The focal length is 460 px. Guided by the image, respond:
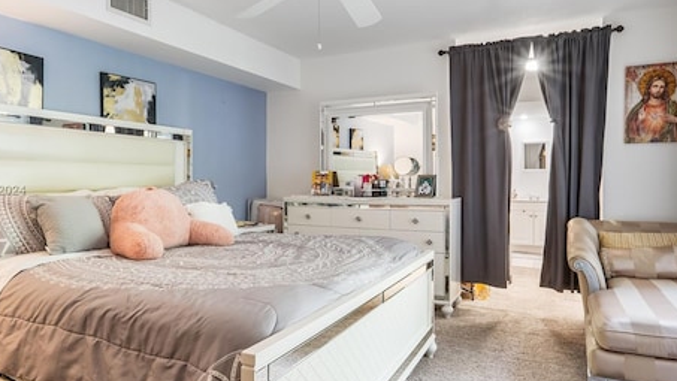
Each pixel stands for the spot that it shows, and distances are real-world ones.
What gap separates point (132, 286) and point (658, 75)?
396 centimetres

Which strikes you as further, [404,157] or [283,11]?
[404,157]

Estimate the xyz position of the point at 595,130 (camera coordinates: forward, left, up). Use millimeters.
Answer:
(3686, -2002, 468)

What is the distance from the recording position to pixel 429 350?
2880mm

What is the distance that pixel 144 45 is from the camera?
3.28 metres

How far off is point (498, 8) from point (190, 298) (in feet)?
10.5

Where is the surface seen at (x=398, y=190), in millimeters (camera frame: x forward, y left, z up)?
(4515, -579, 0)

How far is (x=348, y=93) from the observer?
473cm

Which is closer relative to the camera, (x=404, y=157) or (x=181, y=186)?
(x=181, y=186)

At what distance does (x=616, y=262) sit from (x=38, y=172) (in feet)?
12.3

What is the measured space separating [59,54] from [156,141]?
881 millimetres

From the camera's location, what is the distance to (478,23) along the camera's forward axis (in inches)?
152

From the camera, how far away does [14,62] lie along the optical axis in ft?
8.71

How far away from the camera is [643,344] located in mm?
2179

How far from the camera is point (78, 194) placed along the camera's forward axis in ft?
8.53

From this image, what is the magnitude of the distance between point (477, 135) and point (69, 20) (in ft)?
10.7

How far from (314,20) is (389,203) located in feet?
5.42

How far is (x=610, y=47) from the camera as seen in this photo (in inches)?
146

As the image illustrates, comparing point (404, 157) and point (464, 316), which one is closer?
point (464, 316)

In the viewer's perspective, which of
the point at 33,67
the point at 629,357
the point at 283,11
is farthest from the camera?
the point at 283,11

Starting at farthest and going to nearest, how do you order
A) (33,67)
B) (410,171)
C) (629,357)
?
(410,171) → (33,67) → (629,357)

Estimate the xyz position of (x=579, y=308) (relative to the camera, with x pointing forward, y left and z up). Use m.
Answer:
(4.03, -2.05, -1.01)

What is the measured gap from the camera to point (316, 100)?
4890mm
